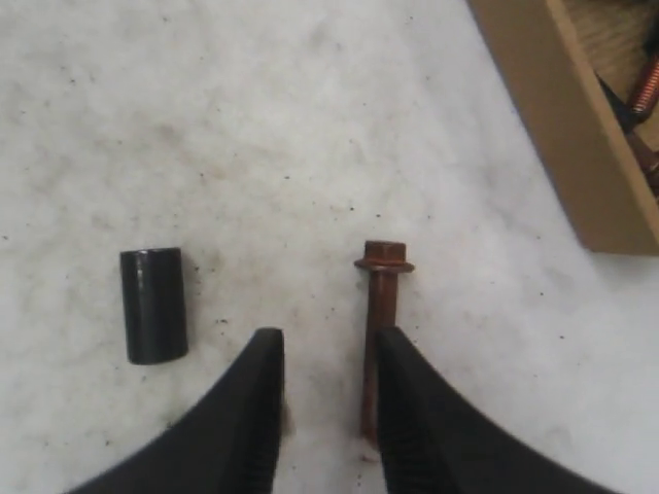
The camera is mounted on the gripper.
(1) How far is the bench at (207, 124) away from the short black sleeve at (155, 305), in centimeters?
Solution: 6.1 cm.
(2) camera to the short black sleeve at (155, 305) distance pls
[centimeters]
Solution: 15.0 cm.
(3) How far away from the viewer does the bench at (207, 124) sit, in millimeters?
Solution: 168 mm.
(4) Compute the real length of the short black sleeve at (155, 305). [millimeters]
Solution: 34 mm.
